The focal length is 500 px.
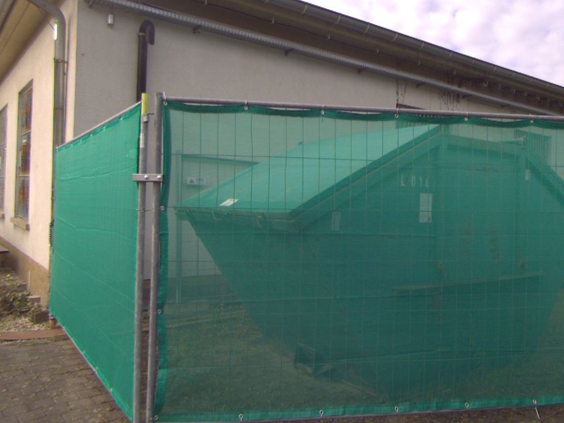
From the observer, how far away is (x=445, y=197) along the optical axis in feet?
10.8

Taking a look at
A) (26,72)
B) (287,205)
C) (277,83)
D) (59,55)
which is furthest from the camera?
(26,72)

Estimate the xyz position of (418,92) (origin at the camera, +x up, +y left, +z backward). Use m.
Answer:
(2.08, -2.50, -9.03)

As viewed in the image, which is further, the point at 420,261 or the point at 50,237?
the point at 50,237

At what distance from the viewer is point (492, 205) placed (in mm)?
3271

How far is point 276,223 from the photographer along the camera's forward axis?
2.97 meters

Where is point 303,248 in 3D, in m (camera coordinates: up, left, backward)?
(-0.22, -0.13, -3.04)

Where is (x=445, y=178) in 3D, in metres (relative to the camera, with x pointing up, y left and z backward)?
(0.21, -1.09, -3.28)

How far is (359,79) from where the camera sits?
27.0 ft

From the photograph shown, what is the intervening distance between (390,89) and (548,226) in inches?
226

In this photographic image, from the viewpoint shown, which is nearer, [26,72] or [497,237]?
[497,237]

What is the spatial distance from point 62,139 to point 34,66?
3.17 metres

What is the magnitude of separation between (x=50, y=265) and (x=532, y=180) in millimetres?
4759

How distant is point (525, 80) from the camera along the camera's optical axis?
1045 cm

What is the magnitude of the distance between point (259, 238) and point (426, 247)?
1125mm

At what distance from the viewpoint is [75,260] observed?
4075 mm

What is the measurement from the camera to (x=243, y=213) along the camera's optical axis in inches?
117

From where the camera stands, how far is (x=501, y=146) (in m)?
3.25

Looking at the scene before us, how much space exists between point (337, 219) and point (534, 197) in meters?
1.31

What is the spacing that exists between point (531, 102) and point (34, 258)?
34.8 feet

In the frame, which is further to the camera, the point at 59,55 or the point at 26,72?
the point at 26,72

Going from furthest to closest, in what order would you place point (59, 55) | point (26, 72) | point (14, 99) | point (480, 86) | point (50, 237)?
point (480, 86)
point (14, 99)
point (26, 72)
point (59, 55)
point (50, 237)

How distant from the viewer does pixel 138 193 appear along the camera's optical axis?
112 inches
